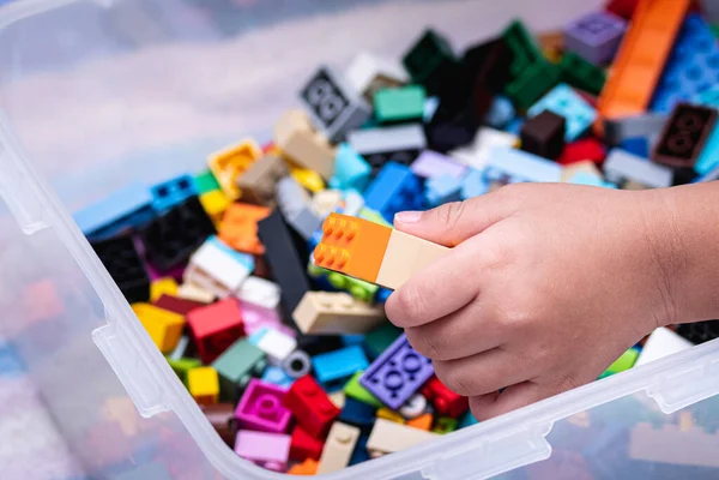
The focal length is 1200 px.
Check whether the distance from the camera to the red building block at <216, 328> exceeds 300 millimetres. Reply YES or NO.

YES

What's the camera's distance to the orange building block at <352, 246>? No need to be exact. Say it as you would aloud.

three hundred eleven millimetres

For this image, is the purple building block at <397, 373> less than 800 millimetres away from the camera? Reply YES or NO.

YES

What's the straight distance from the dark green building block at <431, 63> over to the purple building block at <397, 373>? No need to be exact. Say it as you would aloud.

one hundred forty millimetres

Under 300 millimetres from the camera, the blue building block at <116, 213>? Reply YES or NO.

NO

